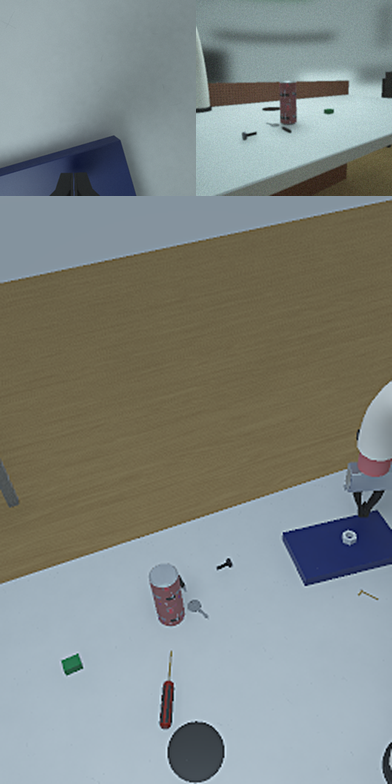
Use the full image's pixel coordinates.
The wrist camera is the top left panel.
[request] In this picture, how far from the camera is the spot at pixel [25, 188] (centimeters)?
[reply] 15.5 centimeters
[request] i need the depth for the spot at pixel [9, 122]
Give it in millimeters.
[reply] 178 millimeters
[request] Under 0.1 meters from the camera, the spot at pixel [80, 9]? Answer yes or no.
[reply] no
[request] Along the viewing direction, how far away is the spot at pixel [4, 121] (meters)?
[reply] 0.178 meters
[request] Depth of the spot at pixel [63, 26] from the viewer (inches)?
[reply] 7.4 inches
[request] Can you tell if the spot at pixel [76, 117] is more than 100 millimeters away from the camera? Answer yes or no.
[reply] yes
